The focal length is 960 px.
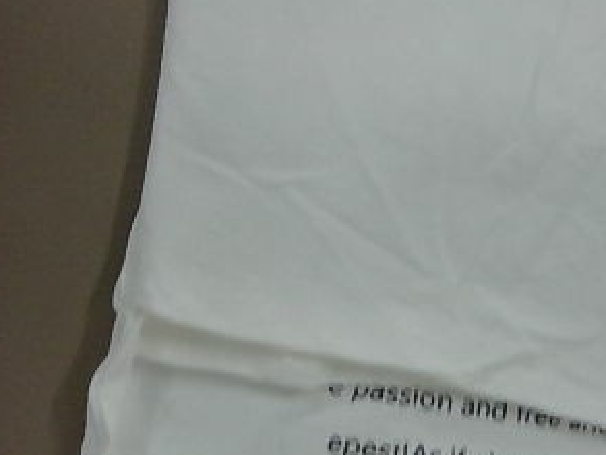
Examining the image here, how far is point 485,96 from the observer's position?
0.296m

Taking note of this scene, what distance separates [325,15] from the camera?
28.6 cm

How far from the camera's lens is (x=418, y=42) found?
0.291 metres

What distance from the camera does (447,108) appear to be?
11.54 inches
